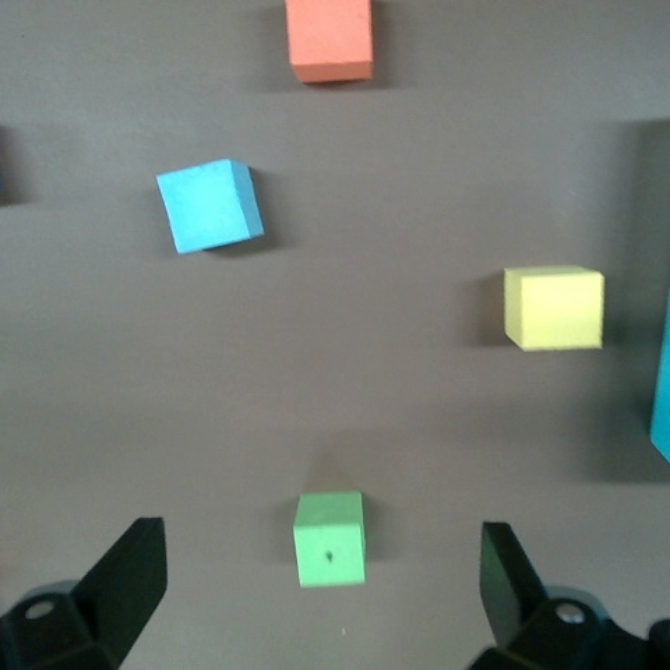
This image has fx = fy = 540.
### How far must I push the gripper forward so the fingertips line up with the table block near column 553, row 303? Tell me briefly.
About 26.9 cm.

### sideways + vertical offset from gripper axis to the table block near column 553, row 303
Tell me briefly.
Just 16.3 cm to the right and 5.5 cm up.

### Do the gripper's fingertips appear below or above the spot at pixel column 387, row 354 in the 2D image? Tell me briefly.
The gripper's fingertips appear below the spot at pixel column 387, row 354 in the 2D image.

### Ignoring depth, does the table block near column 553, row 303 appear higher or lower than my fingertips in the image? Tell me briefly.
The table block near column 553, row 303 is higher in the image.

